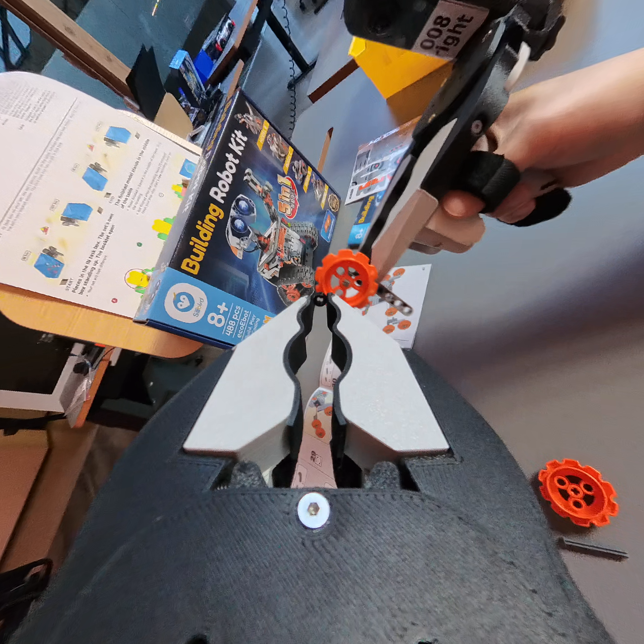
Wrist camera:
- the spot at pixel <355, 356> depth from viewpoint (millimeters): 92
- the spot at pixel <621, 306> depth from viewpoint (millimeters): 212
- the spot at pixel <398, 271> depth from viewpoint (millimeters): 363
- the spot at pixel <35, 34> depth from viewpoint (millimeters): 2893
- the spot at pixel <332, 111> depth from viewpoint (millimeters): 643
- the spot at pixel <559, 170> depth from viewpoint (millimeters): 173
